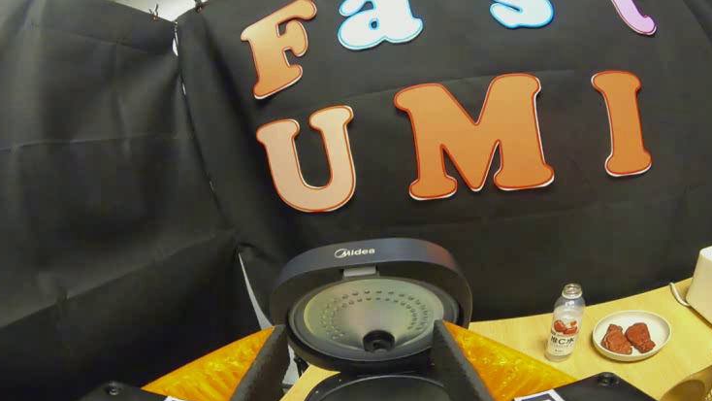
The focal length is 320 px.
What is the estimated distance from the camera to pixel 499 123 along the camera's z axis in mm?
666

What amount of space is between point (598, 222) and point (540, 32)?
57.0 cm

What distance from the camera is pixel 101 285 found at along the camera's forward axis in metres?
0.52

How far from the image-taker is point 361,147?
2.671 feet

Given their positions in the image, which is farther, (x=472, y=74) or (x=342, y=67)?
(x=342, y=67)

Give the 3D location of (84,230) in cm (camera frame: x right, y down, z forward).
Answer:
(-63.7, 8.4, 52.0)

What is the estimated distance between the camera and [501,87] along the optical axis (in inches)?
25.45

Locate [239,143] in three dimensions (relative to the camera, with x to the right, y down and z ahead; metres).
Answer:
(-0.399, -0.222, 0.992)

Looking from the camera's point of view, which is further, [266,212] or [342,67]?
[266,212]

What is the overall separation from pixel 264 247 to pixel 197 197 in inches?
12.08

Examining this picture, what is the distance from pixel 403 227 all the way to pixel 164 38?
3.996ft

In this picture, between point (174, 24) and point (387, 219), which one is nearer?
point (387, 219)

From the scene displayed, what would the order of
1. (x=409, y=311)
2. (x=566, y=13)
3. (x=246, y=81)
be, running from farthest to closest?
(x=246, y=81)
(x=566, y=13)
(x=409, y=311)

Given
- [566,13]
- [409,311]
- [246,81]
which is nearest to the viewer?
[409,311]

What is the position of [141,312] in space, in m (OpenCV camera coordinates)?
(-0.551, 0.330, 0.611)

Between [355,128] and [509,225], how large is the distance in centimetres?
49.1

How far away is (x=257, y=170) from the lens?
39.58 inches

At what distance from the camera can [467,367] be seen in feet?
0.32

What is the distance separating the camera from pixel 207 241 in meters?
0.94

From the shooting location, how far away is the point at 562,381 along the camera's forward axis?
7.4 centimetres

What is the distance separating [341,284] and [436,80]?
631 mm

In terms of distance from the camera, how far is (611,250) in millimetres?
614

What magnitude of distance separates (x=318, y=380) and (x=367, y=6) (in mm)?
1123
